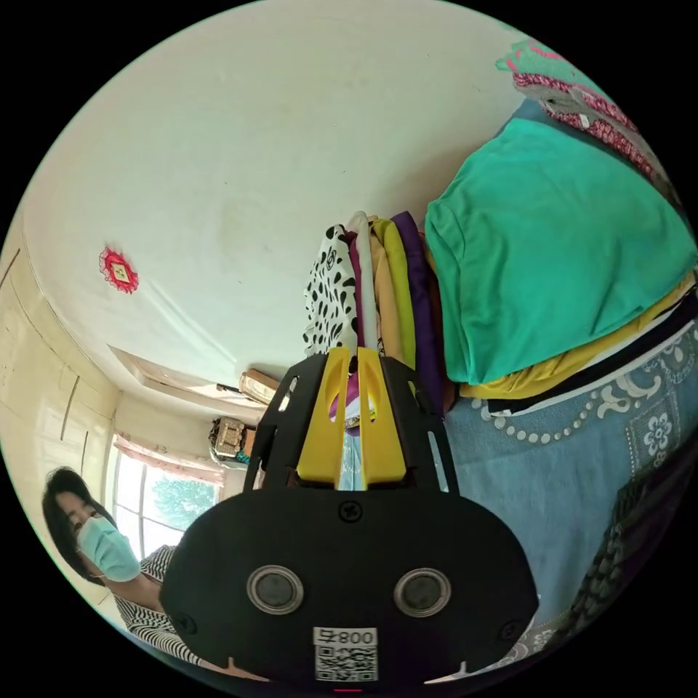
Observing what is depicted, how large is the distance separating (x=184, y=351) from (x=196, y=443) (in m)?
2.511

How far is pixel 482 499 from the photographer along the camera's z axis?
0.654ft

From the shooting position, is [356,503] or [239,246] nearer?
[356,503]

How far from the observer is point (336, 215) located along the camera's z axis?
50.2 cm

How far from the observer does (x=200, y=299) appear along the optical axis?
72.7cm

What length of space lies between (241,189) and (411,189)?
1.546ft

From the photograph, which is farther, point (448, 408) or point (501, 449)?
point (448, 408)

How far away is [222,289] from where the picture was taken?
698mm

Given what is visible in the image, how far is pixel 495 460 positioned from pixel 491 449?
0.055 feet

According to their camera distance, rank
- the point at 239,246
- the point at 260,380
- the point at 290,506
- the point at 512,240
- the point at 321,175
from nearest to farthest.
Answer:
the point at 290,506 < the point at 512,240 < the point at 321,175 < the point at 239,246 < the point at 260,380

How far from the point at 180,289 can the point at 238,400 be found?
1.622 meters

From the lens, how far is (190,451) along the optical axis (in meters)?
2.491

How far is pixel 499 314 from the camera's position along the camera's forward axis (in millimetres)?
175

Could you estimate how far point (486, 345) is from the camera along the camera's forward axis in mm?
181

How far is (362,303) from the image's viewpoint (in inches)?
11.03

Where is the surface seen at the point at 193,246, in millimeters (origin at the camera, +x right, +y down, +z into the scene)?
(-538, -382, 529)

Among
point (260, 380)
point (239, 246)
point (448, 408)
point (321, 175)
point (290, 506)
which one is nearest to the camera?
point (290, 506)

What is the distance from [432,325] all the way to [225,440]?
2881 mm

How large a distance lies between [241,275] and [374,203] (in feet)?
1.700

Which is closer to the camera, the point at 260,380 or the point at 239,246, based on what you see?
the point at 239,246

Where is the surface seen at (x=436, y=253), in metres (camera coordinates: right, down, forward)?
(0.138, -0.160, 0.276)

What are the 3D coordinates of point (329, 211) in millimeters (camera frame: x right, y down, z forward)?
(-51, -409, 493)
